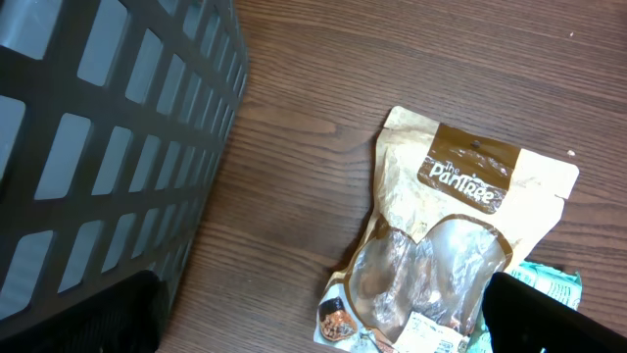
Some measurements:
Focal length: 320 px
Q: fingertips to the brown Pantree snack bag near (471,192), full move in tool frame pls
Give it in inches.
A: right: 5.1 / down: 2.1 / forward: 6.3
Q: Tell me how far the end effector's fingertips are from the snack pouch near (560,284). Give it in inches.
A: 10.7
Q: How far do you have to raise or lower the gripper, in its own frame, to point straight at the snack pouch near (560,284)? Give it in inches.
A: down: 4.9
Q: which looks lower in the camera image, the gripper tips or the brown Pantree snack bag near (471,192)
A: the gripper tips
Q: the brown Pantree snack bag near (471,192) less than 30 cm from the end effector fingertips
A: yes
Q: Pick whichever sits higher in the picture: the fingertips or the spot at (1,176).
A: the spot at (1,176)
